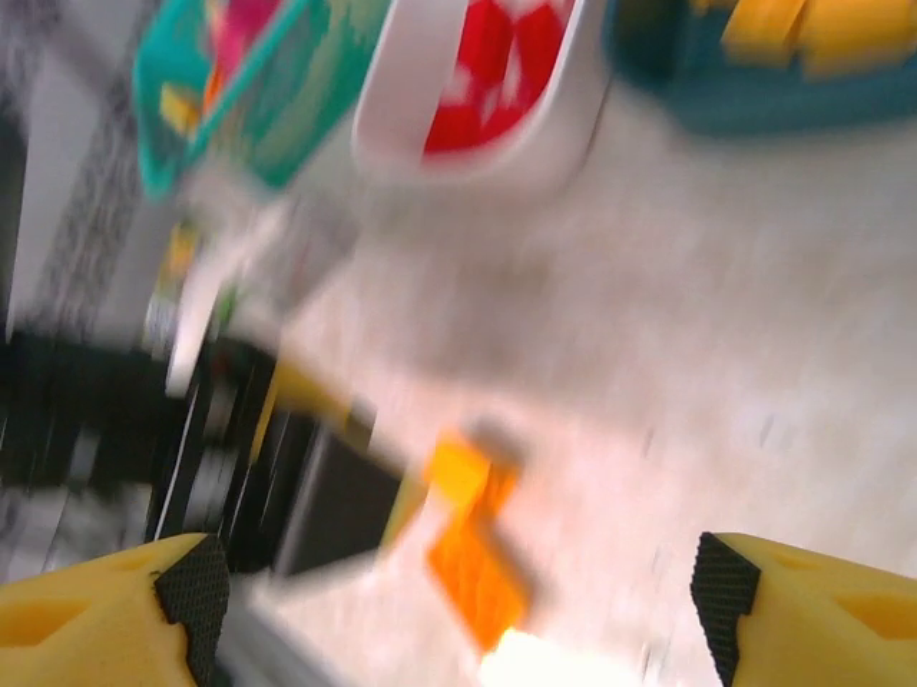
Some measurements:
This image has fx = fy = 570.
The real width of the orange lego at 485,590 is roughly 3.7 cm.
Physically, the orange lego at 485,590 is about 5.9 cm in length.
